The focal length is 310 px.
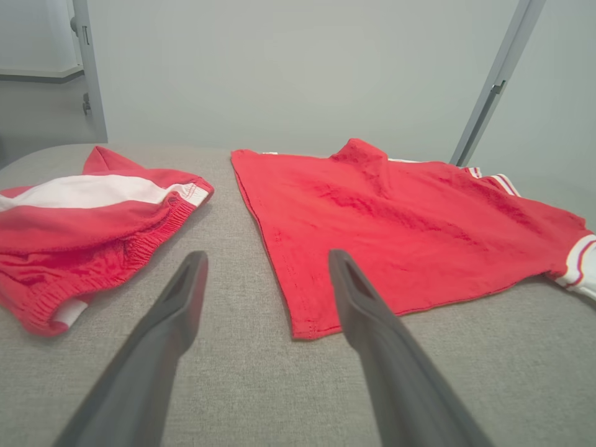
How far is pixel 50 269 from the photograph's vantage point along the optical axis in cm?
18.6

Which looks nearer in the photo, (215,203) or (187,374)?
(187,374)

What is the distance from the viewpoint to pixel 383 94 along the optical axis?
77.2cm

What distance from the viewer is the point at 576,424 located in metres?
0.214

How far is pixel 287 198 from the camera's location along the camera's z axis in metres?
0.347

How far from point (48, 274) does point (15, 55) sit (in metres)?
2.991

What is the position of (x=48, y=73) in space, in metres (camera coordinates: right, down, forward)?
(-1.938, -1.171, 2.148)

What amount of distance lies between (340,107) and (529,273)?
0.592 metres

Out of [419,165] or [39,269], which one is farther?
[419,165]

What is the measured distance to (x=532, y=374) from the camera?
0.233 metres

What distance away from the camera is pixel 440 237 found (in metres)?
0.325

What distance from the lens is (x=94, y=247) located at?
0.219 meters

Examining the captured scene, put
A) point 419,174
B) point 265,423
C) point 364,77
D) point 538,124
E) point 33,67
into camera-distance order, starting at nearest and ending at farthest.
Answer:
point 265,423 < point 419,174 < point 364,77 < point 538,124 < point 33,67

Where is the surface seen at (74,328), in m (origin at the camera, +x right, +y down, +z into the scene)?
(-0.146, 0.069, 0.188)

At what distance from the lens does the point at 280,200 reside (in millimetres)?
343

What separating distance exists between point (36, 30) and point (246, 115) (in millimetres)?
2437

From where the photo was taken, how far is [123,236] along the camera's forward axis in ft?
0.742

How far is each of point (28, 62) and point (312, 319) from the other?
306.3cm

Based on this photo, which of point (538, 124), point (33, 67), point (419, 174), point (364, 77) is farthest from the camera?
point (33, 67)

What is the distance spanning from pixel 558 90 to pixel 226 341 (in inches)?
43.07

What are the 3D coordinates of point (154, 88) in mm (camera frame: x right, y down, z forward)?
(-330, -311, 670)

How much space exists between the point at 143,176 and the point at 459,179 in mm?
408

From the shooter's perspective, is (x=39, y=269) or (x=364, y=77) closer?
(x=39, y=269)
